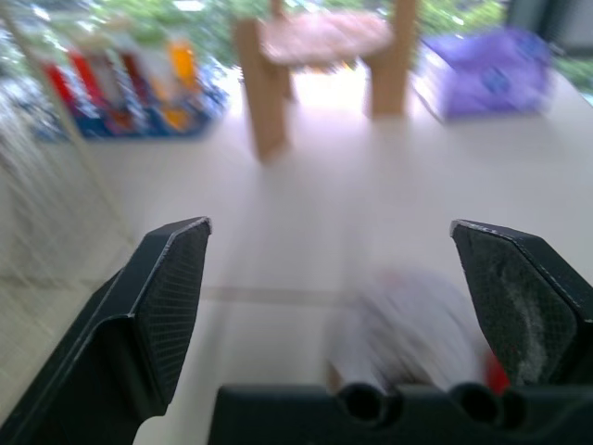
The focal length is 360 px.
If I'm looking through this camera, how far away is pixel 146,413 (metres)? Approximately 0.066 m.
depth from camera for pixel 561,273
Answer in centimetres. 6.6 cm.
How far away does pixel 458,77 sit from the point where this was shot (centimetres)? Depth: 40.6 cm.
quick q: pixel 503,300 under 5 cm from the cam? Nope
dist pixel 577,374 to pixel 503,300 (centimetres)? My estimate is 1.9 cm.
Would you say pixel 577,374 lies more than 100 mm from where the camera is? Nope
